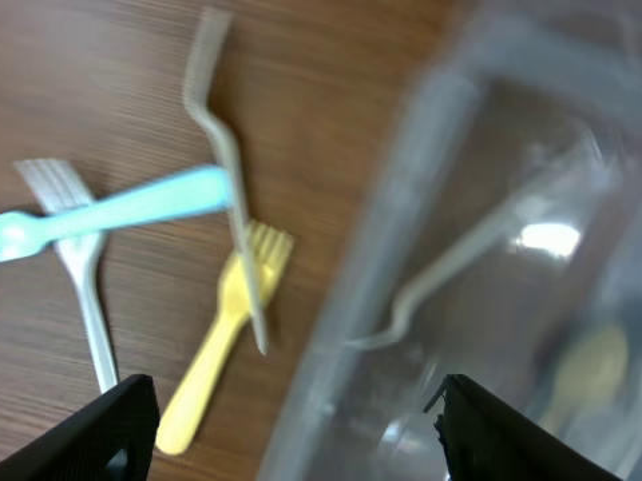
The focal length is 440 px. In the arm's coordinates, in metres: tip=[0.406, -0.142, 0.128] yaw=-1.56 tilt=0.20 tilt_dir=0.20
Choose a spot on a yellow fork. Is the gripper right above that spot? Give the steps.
Yellow fork: at (270, 241)
Where the gripper would land: (311, 238)
Offset right in the picture ≈ -0.021 m
Offset up in the picture ≈ -0.002 m
Picture right, in the arm's axes = (cos(yaw), sin(yaw)) = (cos(-1.56), sin(-1.56)) = (0.011, -1.000)
Picture up, in the arm's axes = (-sin(yaw), cos(yaw)) = (1.000, 0.011)
Move = offset right × picture right + offset up × picture up = -0.021 × (0.011, -1.000) + (-0.002) × (1.000, 0.011) = (-0.002, 0.021) m
Target = tip + move = (0.406, -0.142) + (-0.002, 0.021) = (0.404, -0.121) m
Distance to move = √((-0.002)² + 0.021²) = 0.021 m
Lined up (within 0.02 m)? 0.021 ≥ 0.02, so no
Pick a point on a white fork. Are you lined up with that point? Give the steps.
White fork: at (54, 181)
Where the gripper would land: (311, 238)
Offset right in the picture ≈ -0.134 m
Offset up in the picture ≈ 0.029 m
Picture right, in the arm's axes = (cos(yaw), sin(yaw)) = (cos(-1.56), sin(-1.56)) = (0.011, -1.000)
Picture up, in the arm's axes = (-sin(yaw), cos(yaw)) = (1.000, 0.011)
Move = offset right × picture right + offset up × picture up = -0.134 × (0.011, -1.000) + 0.029 × (1.000, 0.011) = (0.028, 0.134) m
Target = tip + move = (0.406, -0.142) + (0.028, 0.134) = (0.434, -0.008) m
Distance to move = √(0.028² + 0.134²) = 0.137 m
Lined up (within 0.02 m)? 0.137 ≥ 0.02, so no
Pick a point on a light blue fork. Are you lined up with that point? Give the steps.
Light blue fork: at (10, 235)
Where the gripper would land: (311, 238)
Offset right in the picture ≈ -0.164 m
Offset up in the picture ≈ 0.000 m
Picture right, in the arm's axes = (cos(yaw), sin(yaw)) = (cos(-1.56), sin(-1.56)) = (0.011, -1.000)
Picture up, in the arm's axes = (-sin(yaw), cos(yaw)) = (1.000, 0.011)
Move = offset right × picture right + offset up × picture up = -0.164 × (0.011, -1.000) + 0.000 × (1.000, 0.011) = (-0.002, 0.164) m
Target = tip + move = (0.406, -0.142) + (-0.002, 0.164) = (0.404, 0.022) m
Distance to move = √((-0.002)² + 0.164²) = 0.164 m
Lined up (within 0.02 m)? 0.164 ≥ 0.02, so no
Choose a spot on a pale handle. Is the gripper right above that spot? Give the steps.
Pale handle: at (187, 405)
Where the gripper would land: (311, 238)
Offset right in the picture ≈ -0.071 m
Offset up in the picture ≈ -0.101 m
Picture right, in the arm's axes = (cos(yaw), sin(yaw)) = (cos(-1.56), sin(-1.56)) = (0.011, -1.000)
Picture up, in the arm's axes = (-sin(yaw), cos(yaw)) = (1.000, 0.011)
Move = offset right × picture right + offset up × picture up = -0.071 × (0.011, -1.000) + (-0.101) × (1.000, 0.011) = (-0.102, 0.070) m
Target = tip + move = (0.406, -0.142) + (-0.102, 0.070) = (0.304, -0.072) m
Distance to move = √((-0.102)² + 0.070²) = 0.124 m
Lined up (within 0.02 m)? 0.124 ≥ 0.02, so no
